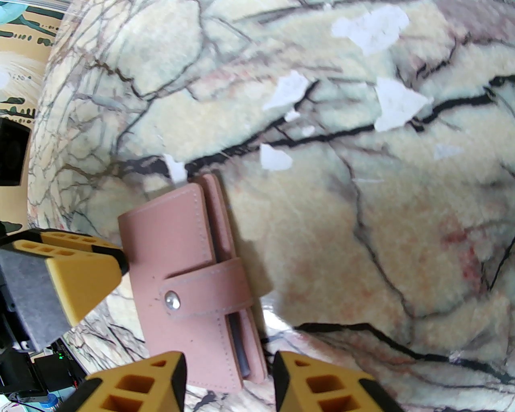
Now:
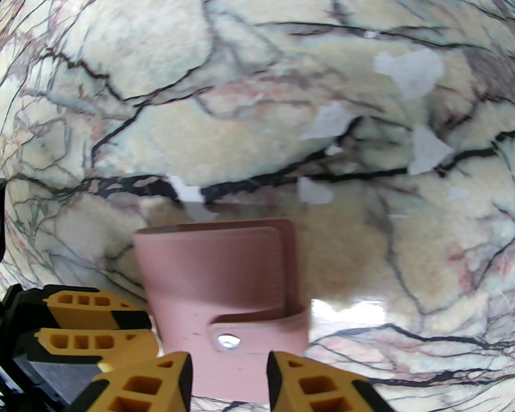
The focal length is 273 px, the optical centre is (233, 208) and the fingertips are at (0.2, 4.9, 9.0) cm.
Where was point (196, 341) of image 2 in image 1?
[157, 307]
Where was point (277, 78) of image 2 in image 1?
[246, 60]
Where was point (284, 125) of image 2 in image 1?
[250, 99]
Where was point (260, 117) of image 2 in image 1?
[232, 96]
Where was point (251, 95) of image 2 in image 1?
[226, 78]
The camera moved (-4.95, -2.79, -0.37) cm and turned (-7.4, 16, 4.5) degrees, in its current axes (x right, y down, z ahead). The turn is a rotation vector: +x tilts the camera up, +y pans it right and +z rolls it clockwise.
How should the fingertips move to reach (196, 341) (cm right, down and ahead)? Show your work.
Match in image 1: (157, 307)
Lens distortion: small
Corrected for the turn = (157, 307) rotated by (7.4, -16, -4.5) degrees = (79, 287)
Shift in x = 79 − 196 = -117 px
Pixels from centre = 79 − 233 = -154 px
Depth = (focal length × move right − pixels from centre × move ahead) ÷ shift = (273 × (-4.95) − (-154) × (-0.37)) ÷ (-117) = (-1351.35 − 56.98) ÷ (-117) = -1408.33 ÷ (-117) = 12.0 cm
Right of the camera ≈ -1.8 cm
Down from the camera ≈ 6.5 cm
From the fingertips = (right, down, depth) − fingertips = (-1.8, 6.5, 12.0) − (0.2, 4.9, 9.0) = (-2.0, 1.6, 3.0) cm
Between the fingers? no
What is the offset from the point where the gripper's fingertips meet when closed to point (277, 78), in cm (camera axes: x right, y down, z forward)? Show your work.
Match in image 1: (246, 60)
Lens distortion: small
Corrected for the turn = (246, 60) rotated by (7.4, -16, -4.5) degrees = (151, 7)
Shift in x = 151 − 277 = -126 px
Pixels from centre = 151 − 233 = -82 px
Depth = (focal length × move right − pixels from centre × move ahead) ÷ shift = (273 × (-4.95) − (-82) × (-0.37)) ÷ (-126) = (-1351.35 − 30.34) ÷ (-126) = -1381.69 ÷ (-126) = 11.0 cm
Right of the camera ≈ 2.0 cm
Down from the camera ≈ -5.8 cm
From the fingertips = (right, down, depth) − fingertips = (2.0, -5.8, 11.0) − (0.2, 4.9, 9.0) = (1.8, -10.7, 2.0) cm
Between the fingers? no
